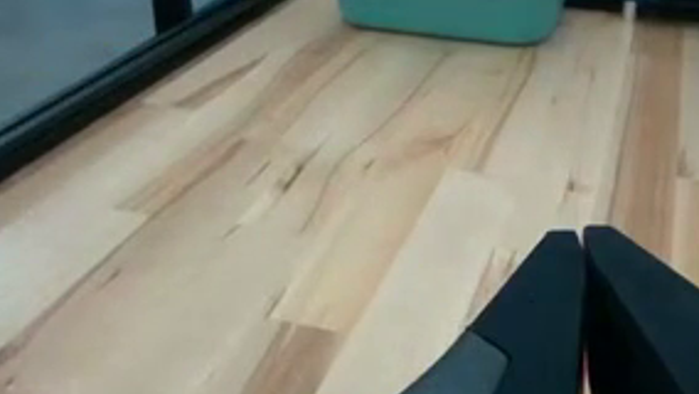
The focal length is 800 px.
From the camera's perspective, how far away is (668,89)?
0.55 m

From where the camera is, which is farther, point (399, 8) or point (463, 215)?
point (399, 8)

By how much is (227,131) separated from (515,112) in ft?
0.61

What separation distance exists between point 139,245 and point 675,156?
1.005ft

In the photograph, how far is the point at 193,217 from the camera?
43.8cm

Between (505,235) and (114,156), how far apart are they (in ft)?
0.78

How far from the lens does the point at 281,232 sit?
0.42m

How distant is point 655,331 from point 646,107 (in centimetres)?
49.5

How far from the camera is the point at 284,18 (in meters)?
0.70

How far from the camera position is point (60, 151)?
1.664 ft

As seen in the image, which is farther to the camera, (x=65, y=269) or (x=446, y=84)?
(x=446, y=84)

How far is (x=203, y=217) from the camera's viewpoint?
0.44m

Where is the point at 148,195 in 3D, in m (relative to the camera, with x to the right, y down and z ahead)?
(-0.105, -0.002, 0.460)

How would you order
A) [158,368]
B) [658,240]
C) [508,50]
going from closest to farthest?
[158,368]
[658,240]
[508,50]

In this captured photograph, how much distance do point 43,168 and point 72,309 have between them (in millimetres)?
139

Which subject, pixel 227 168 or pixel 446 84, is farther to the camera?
pixel 446 84

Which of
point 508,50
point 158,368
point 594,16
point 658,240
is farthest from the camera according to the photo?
point 594,16

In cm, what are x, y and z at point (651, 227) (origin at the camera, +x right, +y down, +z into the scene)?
(15.9, 1.7, 40.4)

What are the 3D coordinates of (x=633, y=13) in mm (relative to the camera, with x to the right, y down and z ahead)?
(255, -165, 679)

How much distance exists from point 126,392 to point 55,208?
0.15m

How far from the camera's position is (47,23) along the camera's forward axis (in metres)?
3.33

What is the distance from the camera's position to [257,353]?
0.34 meters

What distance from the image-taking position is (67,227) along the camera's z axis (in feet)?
1.43
